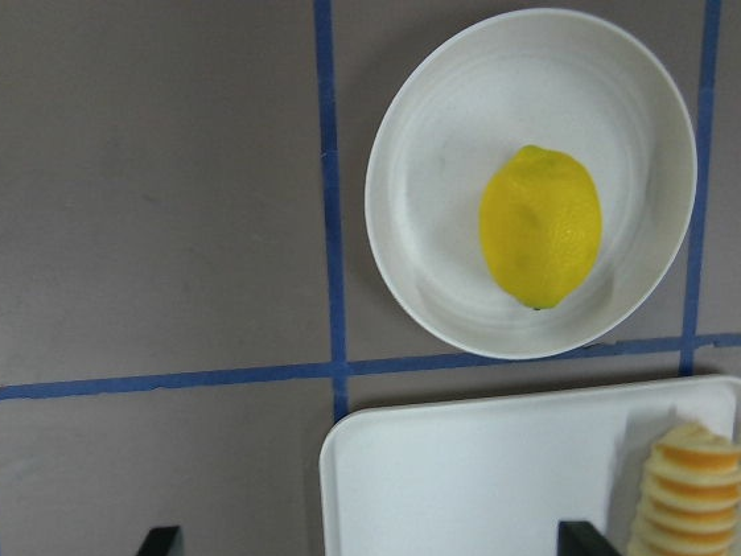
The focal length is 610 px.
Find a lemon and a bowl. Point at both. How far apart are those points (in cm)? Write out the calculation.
Lemon: pixel (539, 208), depth ≈ 32.0 cm
Bowl: pixel (560, 79), depth ≈ 36.2 cm
Gap in the image plane ≈ 8.8 cm
Depth gap = 36.2 - 32.0 = 4.2 cm
Distance = sqrt(gap in the image plane^2 + depth gap^2) = sqrt(8.8^2 + 4.2^2) = 9.8 cm
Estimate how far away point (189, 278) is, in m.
0.377
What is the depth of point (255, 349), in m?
0.392
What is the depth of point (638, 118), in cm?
36.7
